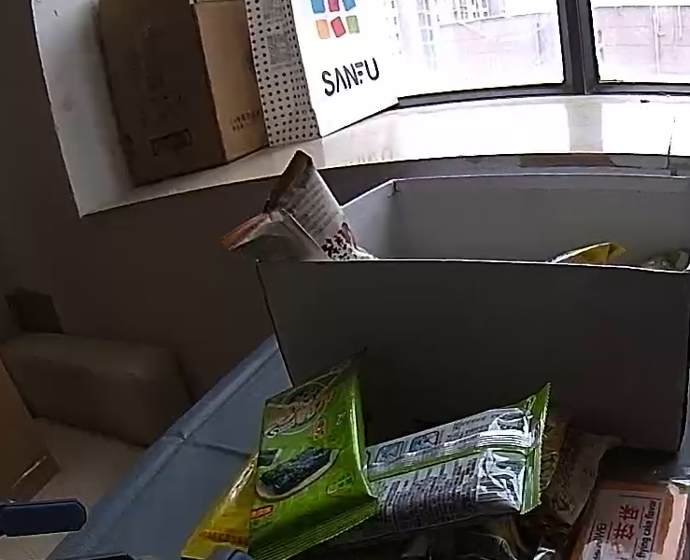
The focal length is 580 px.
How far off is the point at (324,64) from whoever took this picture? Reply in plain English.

The point at (324,64) sits 95.4 cm from the camera.

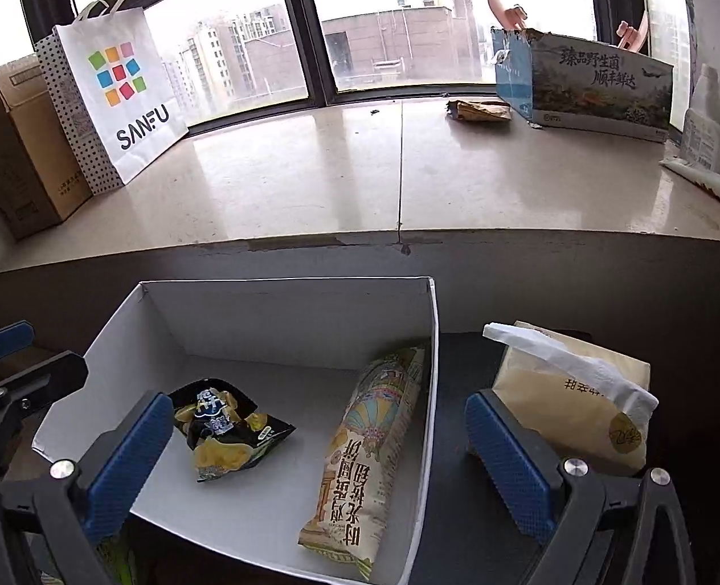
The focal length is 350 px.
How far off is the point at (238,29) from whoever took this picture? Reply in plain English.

The point at (238,29) sits 62.1 cm from the camera.

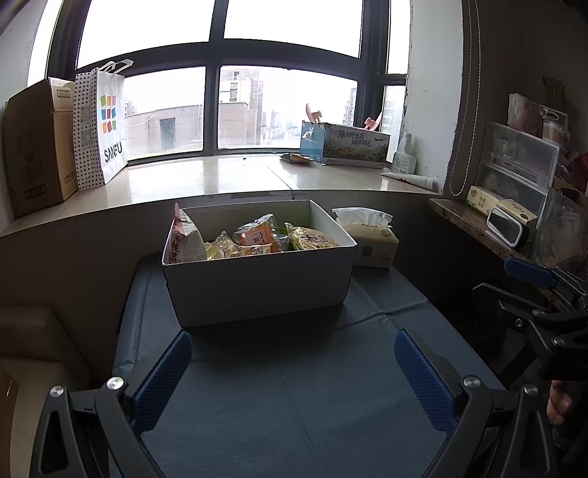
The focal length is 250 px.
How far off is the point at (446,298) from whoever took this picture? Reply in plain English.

The point at (446,298) sits 109.0 cm from the camera.

